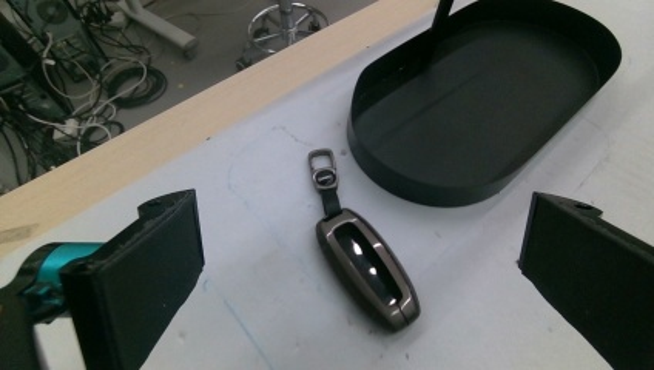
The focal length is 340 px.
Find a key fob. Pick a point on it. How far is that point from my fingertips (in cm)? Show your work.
Where the fingertips would meet: pixel (355, 207), depth ≈ 11.4 cm
Key fob: pixel (360, 255), depth ≈ 22.0 cm
Forward = object depth - fingertip depth = 22.0 - 11.4 = 10.6 cm
Right of the fingertips ≈ 1.2 cm
Down from the fingertips ≈ 3.9 cm
Distance = sqrt(forward^2 + right^2 + down^2) = sqrt(10.6^2 + 1.2^2 + 3.9^2) = 11.4 cm
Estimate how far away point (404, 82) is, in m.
0.332
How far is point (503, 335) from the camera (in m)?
0.207
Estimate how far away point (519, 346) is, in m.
0.204
